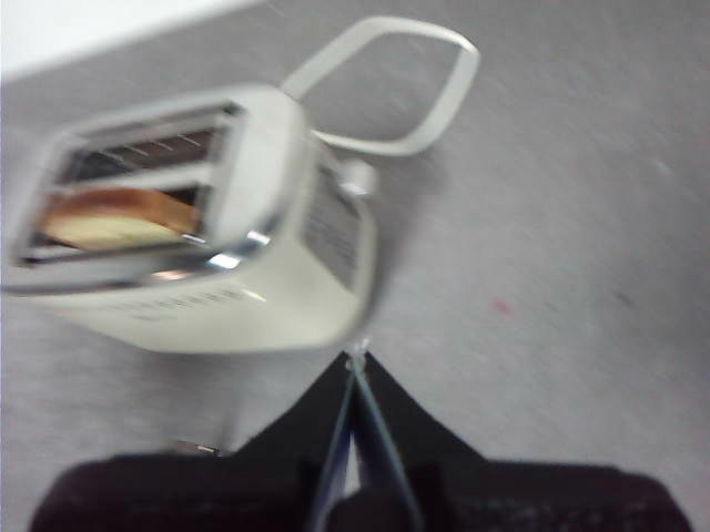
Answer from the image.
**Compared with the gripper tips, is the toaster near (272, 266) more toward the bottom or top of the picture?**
The toaster near (272, 266) is closer to the top edge than the gripper tips.

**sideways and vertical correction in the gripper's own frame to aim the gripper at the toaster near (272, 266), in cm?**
It's 5.5 centimetres left and 3.9 centimetres down in the gripper's frame.

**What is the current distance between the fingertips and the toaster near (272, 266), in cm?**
About 18.1 centimetres straight-line.

